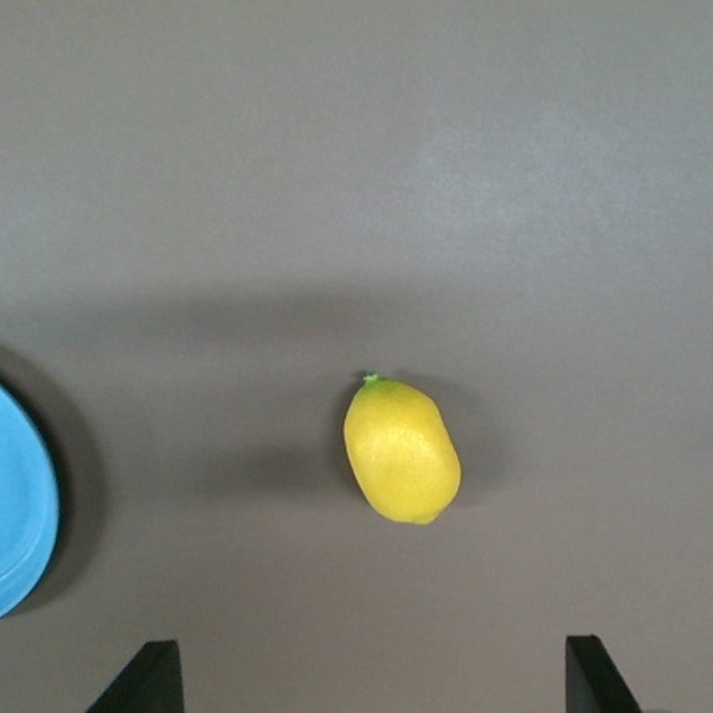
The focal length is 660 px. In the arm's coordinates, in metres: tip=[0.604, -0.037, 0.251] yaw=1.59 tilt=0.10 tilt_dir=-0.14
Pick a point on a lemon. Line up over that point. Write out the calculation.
Lemon: at (404, 460)
Where the gripper would land: (400, 438)
Offset right in the image ≈ 0.002 m
Offset up in the image ≈ -0.012 m
Image right, in the arm's axes = (cos(yaw), sin(yaw)) = (cos(1.59), sin(1.59)) = (-0.019, 1.000)
Image up, in the arm's axes = (-sin(yaw), cos(yaw)) = (-1.000, -0.019)
Move = offset right × image right + offset up × image up = 0.002 × (-0.019, 1.000) + (-0.012) × (-1.000, -0.019) = (0.012, 0.002) m
Goal = tip + move = (0.604, -0.037) + (0.012, 0.002) = (0.616, -0.035) m
Distance to move = √(0.012² + 0.002²) = 0.012 m
Lined up before moving (within 0.02 m)? 0.012 < 0.02, so yes
